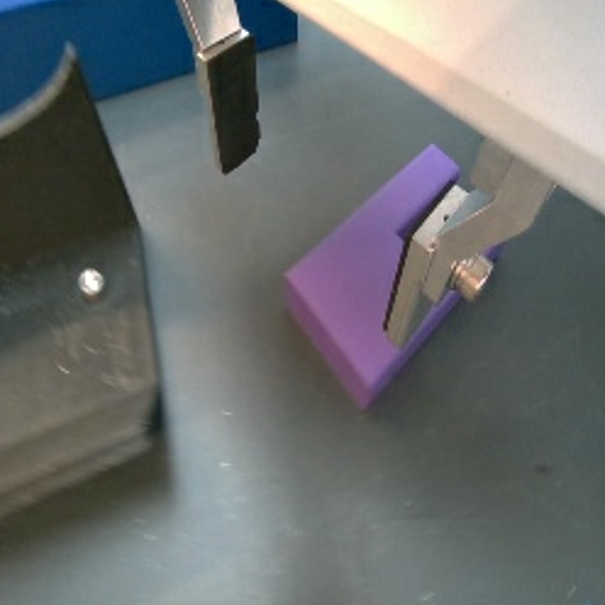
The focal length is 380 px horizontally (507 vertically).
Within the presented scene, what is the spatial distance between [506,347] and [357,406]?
2.88 inches

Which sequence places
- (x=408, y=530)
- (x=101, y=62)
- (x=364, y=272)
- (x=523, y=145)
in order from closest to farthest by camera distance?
(x=523, y=145) → (x=408, y=530) → (x=364, y=272) → (x=101, y=62)

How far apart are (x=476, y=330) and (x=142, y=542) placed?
0.157 m

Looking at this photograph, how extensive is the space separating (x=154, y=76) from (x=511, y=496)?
263 millimetres

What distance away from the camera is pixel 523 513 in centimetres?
14.7

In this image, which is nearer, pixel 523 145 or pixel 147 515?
pixel 523 145

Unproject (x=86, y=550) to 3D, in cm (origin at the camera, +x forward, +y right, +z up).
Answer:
(13.7, -7.9, -6.8)

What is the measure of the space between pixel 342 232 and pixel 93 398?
11.9 centimetres

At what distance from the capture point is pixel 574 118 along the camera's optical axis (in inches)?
2.25

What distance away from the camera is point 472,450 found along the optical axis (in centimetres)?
15.6

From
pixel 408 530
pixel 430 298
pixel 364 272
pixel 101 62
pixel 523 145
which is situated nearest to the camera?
pixel 523 145

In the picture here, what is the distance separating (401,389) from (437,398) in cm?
1.6

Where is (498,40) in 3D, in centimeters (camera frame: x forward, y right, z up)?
(6.2, 3.2, 3.2)

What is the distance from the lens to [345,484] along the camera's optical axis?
0.490 feet

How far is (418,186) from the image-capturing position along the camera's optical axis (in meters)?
0.187

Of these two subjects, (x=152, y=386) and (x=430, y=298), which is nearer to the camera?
(x=430, y=298)

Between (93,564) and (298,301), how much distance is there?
0.351 ft

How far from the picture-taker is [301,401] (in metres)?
0.162

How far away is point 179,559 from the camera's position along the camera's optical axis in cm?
13.7

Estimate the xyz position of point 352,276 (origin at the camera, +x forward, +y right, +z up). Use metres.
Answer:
(0.165, 0.021, 0.008)

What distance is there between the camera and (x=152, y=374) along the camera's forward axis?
0.158m

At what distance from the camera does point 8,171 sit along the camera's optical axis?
0.150 m

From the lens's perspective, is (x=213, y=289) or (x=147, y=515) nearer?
(x=147, y=515)
